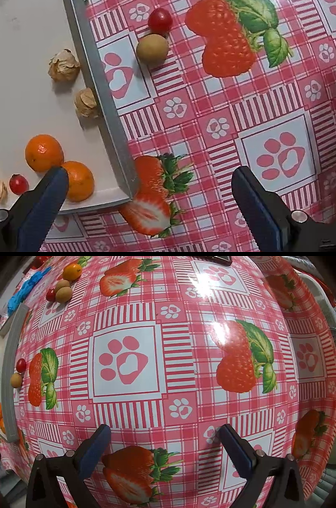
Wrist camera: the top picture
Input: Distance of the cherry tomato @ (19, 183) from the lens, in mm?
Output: 221 mm
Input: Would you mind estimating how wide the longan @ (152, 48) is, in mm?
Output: 27 mm
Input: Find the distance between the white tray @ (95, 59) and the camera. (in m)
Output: 0.198 m
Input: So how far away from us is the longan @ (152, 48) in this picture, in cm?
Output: 18.3 cm
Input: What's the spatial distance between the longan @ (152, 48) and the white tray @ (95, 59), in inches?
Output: 2.1 in
